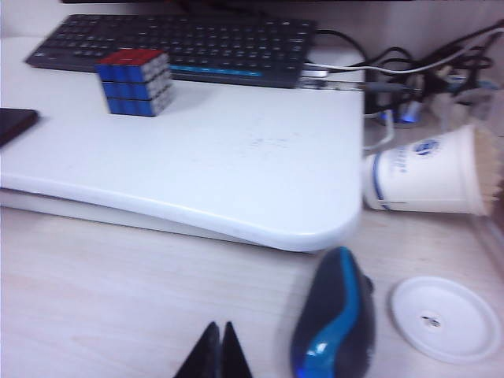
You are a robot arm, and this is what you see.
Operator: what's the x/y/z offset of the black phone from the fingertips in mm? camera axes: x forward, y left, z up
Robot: (292, 252, 110)
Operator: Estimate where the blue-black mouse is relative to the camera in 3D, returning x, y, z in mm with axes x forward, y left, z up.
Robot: (185, -40, -78)
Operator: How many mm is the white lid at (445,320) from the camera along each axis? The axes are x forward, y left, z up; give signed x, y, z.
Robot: (253, -133, -94)
